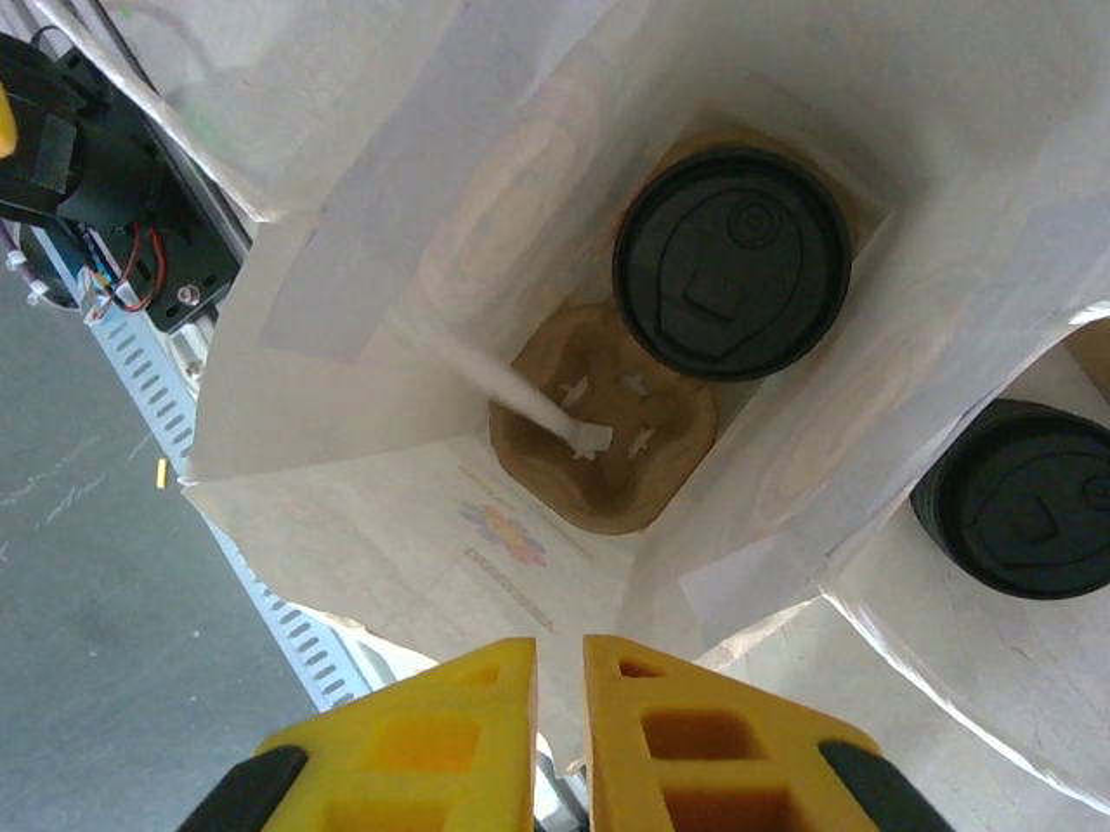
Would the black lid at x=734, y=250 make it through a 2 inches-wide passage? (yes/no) No.
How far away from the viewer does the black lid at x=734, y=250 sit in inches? 9.7 inches.
